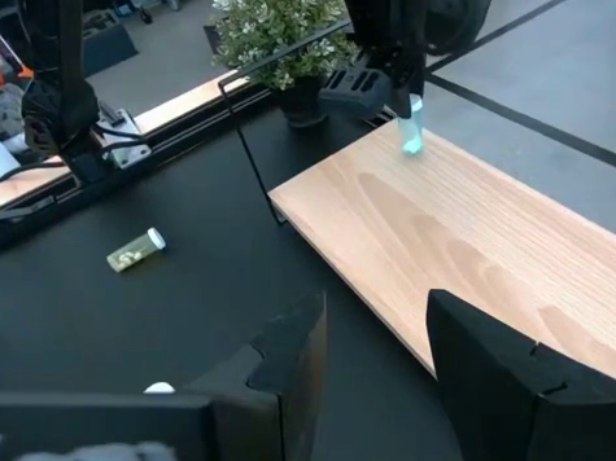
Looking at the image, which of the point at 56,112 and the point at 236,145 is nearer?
the point at 56,112

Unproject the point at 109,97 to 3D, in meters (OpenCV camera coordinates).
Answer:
(-1.337, -0.899, 2.918)

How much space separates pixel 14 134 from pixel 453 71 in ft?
7.957

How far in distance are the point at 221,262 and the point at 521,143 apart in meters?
1.675

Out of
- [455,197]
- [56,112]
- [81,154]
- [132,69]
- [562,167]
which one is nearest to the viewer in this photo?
[455,197]

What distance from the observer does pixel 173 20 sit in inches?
145.44

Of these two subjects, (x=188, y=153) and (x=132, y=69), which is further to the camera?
(x=132, y=69)

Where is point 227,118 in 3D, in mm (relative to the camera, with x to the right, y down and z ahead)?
(-126, -177, 672)

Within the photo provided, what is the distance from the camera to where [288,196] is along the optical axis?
18.23 inches

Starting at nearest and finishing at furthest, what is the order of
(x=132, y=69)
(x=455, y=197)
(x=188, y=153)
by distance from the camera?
(x=455, y=197), (x=188, y=153), (x=132, y=69)

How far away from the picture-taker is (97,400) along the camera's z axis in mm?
36

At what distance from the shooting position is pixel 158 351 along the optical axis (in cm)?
41.8

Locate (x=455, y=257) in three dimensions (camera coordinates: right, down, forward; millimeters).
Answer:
(128, 23, 355)

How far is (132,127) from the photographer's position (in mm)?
698

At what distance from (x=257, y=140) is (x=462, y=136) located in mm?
1483

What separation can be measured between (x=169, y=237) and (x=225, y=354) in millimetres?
195

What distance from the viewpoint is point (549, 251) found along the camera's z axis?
0.334m

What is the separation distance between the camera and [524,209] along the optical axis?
37.0 centimetres

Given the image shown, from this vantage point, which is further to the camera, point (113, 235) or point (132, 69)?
point (132, 69)

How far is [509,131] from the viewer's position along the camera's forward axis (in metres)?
1.805

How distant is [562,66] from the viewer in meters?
2.040

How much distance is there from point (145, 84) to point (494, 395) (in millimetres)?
3237

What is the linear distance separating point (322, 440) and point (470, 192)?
26.1 cm
